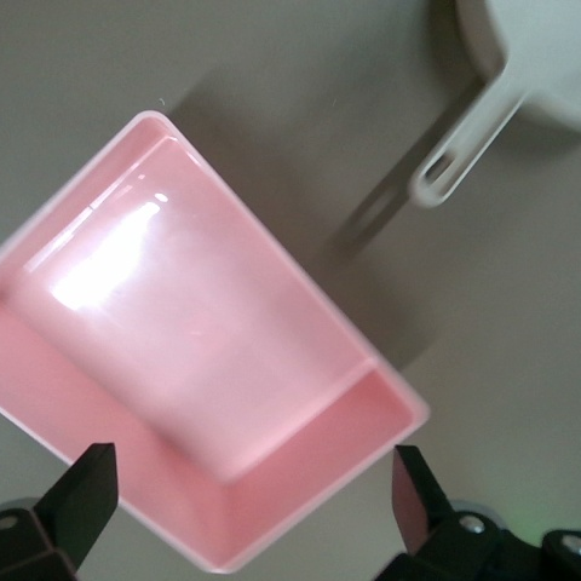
- Tell me the along-axis distance from the gripper's tips to the pink bin located at column 142, row 320. Measure in inches.
- Approx. 11.0 inches.
- What is the remaining forward travel for the fingers to reach the handle located at column 462, row 145? Measure in inches.
- I'd say 8.3 inches.
- Determine, in the wrist camera frame, whether the TCP must shift up or down to point straight at the handle located at column 462, row 145.
- Up, in its own frame.
- Would lining up on the handle located at column 462, row 145 mean heading right?
- Yes
- To center the pink bin located at column 142, row 320 on the gripper's axis, what sideways and vertical motion is required? Measure in inches.
- Approximately 4.9 inches to the left and 0.6 inches up.
